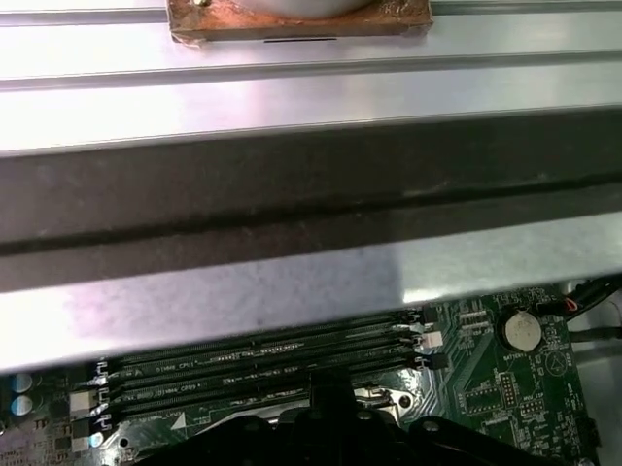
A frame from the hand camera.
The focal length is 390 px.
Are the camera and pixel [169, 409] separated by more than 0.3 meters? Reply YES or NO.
NO
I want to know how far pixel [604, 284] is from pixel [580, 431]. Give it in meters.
0.081 meters
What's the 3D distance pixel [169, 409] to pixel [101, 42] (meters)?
0.197 meters
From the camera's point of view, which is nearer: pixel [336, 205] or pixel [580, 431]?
pixel [336, 205]
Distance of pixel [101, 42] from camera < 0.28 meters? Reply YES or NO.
YES
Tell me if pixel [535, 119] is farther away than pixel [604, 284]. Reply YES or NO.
NO
